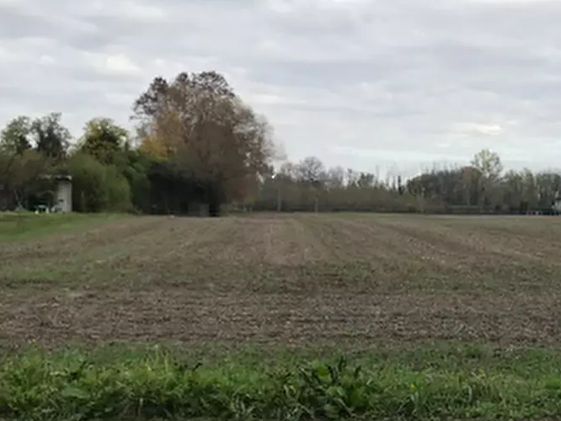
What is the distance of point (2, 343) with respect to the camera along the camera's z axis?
1073 cm

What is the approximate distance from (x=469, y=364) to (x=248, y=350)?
2.67m

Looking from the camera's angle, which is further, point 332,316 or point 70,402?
point 332,316

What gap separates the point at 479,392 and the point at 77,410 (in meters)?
2.90

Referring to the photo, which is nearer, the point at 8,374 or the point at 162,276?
the point at 8,374

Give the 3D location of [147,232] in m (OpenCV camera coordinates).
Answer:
(-7.42, 1.25, 44.66)

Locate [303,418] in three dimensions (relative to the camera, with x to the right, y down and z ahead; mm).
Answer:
(158, 1418, 5390)

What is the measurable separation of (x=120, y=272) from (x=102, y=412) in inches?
675

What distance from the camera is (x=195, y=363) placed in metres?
8.47

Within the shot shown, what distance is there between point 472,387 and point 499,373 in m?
2.21

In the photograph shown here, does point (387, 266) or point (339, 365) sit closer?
point (339, 365)

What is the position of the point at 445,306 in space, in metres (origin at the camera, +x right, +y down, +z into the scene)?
(3.13, 1.83, 15.07)

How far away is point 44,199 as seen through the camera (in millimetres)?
73162

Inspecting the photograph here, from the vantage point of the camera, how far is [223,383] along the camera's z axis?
5.80 m

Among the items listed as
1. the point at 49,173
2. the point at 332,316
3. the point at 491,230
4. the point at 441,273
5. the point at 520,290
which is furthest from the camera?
the point at 49,173

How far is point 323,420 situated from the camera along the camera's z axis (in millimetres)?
5361

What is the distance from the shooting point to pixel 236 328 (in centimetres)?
1228

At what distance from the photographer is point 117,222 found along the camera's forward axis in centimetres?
5682

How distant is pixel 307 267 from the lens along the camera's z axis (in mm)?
24009

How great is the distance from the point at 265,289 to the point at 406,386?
1274 centimetres

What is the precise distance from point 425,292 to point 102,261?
1214 cm

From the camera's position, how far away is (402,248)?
33.4 m

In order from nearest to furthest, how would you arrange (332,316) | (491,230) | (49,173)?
(332,316), (491,230), (49,173)
